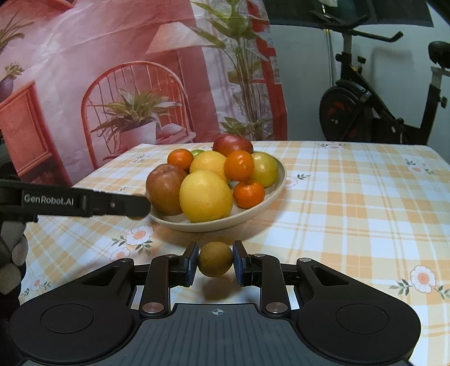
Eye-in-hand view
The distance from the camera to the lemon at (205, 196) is 8.1 inches.
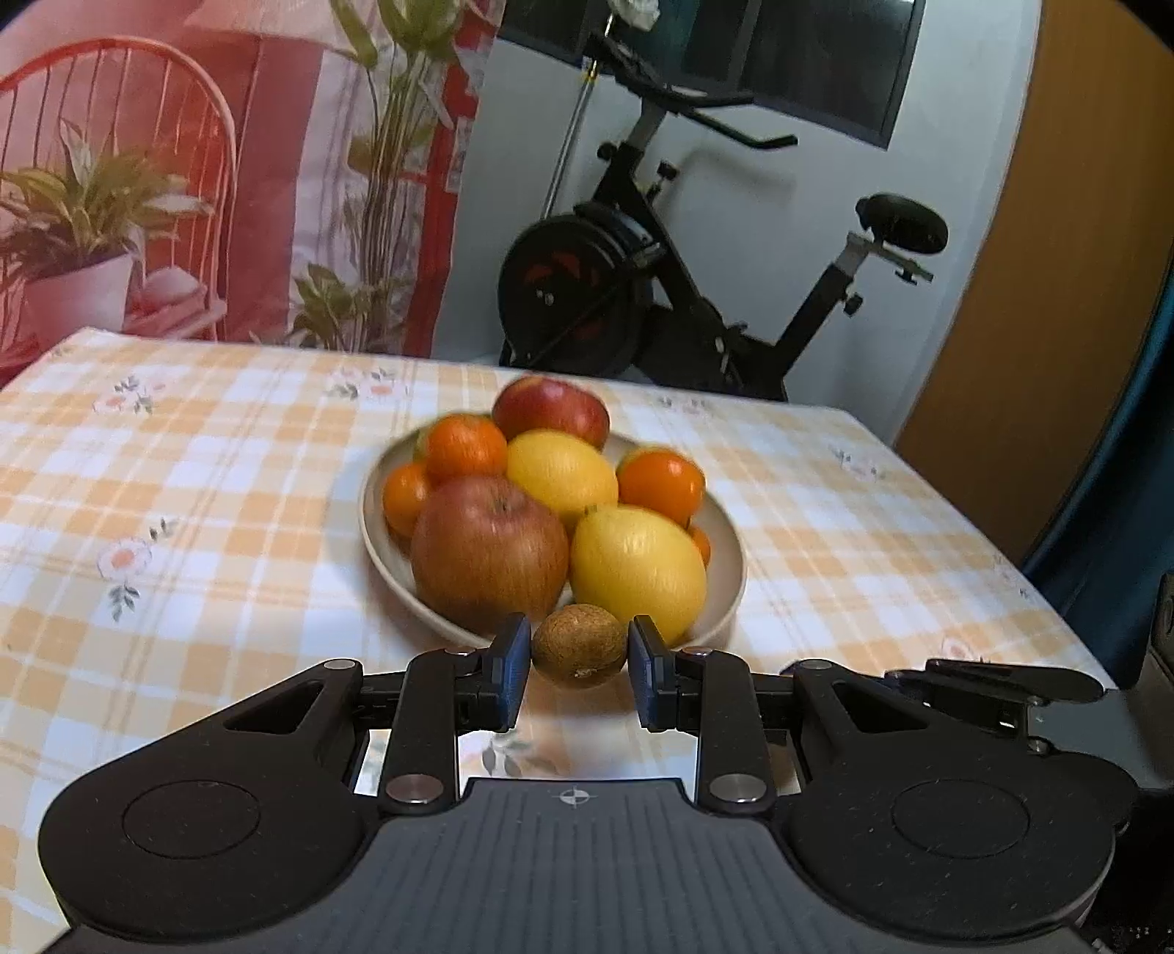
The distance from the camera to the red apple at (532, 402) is 11.6 inches.
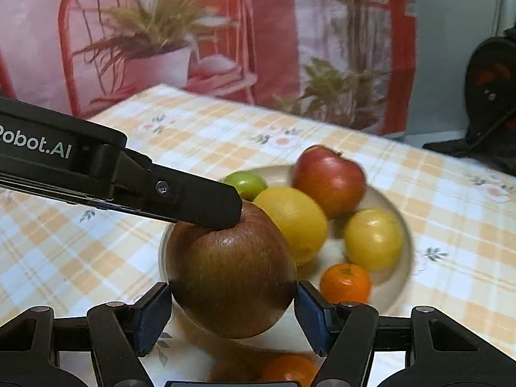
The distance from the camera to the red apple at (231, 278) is 4.7 inches.
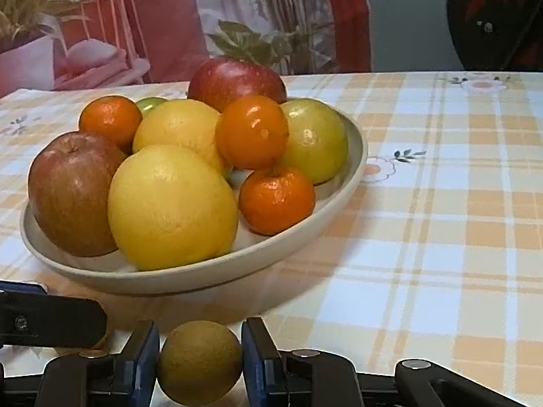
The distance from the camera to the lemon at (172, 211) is 8.1 inches.
